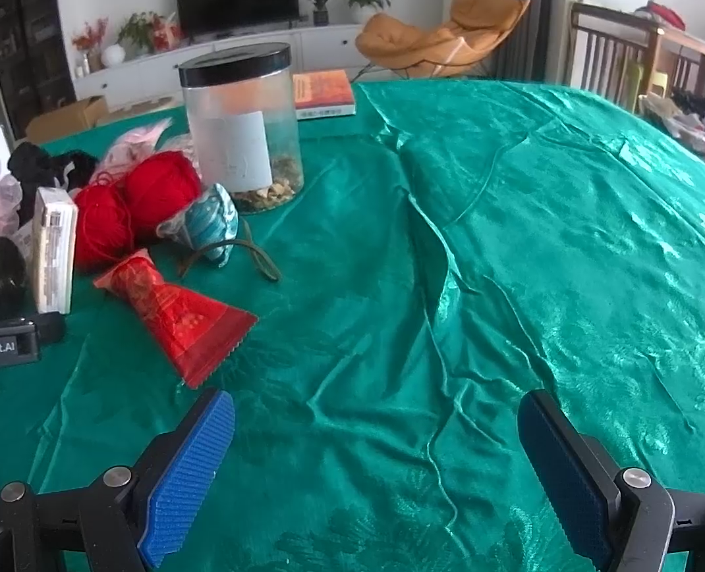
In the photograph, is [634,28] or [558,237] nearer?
[558,237]

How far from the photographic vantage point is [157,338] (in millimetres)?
190

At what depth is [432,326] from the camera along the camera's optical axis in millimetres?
219

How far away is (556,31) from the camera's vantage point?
1.940 m

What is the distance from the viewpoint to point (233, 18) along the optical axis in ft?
7.763

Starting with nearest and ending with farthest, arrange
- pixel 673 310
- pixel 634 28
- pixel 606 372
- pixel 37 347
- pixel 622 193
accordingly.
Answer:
pixel 37 347 < pixel 606 372 < pixel 673 310 < pixel 622 193 < pixel 634 28

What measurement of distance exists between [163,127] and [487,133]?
0.378 metres

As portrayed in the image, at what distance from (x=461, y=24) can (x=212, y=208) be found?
97.27 inches

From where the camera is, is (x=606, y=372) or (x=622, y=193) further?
(x=622, y=193)

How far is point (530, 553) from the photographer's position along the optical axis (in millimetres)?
124

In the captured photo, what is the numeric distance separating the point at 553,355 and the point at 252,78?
0.854 ft

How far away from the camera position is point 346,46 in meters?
2.507

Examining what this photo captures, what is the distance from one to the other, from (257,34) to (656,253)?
2.918m

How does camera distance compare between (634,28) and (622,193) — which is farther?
(634,28)

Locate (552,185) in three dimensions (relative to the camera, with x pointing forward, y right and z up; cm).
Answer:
(33.9, 18.5, 9.4)

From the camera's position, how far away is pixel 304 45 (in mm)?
2461

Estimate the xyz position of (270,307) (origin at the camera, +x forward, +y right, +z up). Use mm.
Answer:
(237, -48, -12)

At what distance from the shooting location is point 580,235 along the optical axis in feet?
0.914

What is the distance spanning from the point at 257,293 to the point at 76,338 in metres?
0.126

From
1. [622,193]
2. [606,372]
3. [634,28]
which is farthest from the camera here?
[634,28]

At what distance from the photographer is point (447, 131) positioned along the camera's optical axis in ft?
1.440

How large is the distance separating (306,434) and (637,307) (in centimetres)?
21.7

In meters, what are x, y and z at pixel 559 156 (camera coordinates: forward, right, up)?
(0.388, 0.224, 0.142)
